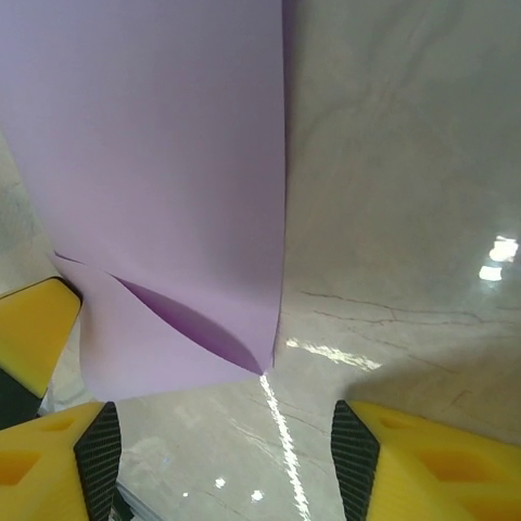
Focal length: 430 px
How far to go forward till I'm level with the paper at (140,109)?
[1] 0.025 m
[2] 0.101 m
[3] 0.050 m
1
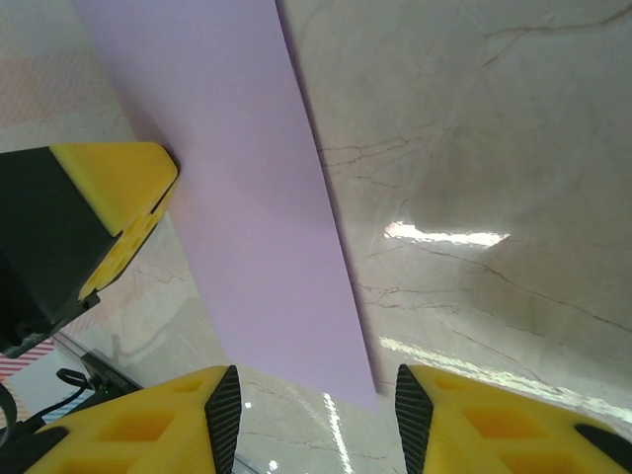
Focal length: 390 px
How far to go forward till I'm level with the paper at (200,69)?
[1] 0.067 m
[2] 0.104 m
1
